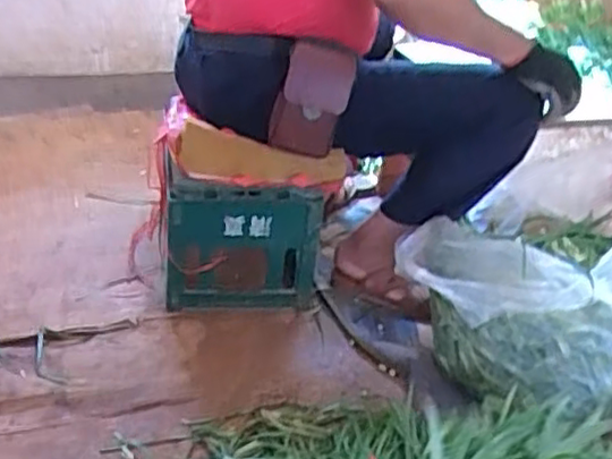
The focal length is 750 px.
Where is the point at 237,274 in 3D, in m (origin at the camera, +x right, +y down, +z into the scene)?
(-0.123, 0.081, 1.329)

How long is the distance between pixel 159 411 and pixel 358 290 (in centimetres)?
46.3

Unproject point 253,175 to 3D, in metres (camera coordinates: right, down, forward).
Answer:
(-0.086, -0.088, 1.216)

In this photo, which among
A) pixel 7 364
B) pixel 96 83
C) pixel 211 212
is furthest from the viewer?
pixel 96 83

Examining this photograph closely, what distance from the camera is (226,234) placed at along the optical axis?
127.6 cm

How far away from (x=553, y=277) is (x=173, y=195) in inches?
23.99

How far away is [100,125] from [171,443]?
0.948m

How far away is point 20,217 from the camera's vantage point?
1452mm

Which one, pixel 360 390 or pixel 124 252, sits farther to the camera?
pixel 124 252

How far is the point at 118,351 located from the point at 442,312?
0.534 metres

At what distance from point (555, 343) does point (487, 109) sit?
386mm

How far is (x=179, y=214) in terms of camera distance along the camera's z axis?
1.234 meters

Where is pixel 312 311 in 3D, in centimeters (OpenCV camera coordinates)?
(1.0, 14.9, 137.5)

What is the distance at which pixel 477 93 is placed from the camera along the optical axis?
122.6 cm

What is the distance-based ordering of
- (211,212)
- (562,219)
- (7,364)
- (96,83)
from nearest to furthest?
(7,364) → (211,212) → (562,219) → (96,83)

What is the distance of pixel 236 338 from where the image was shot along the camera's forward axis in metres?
1.287

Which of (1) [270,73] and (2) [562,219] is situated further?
(2) [562,219]

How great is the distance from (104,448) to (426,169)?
698 mm

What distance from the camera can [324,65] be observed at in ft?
3.798

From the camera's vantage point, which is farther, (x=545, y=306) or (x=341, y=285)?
(x=341, y=285)

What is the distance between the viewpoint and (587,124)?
1421 millimetres

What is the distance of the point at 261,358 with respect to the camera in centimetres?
124.7

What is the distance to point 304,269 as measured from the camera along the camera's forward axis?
1.345 m
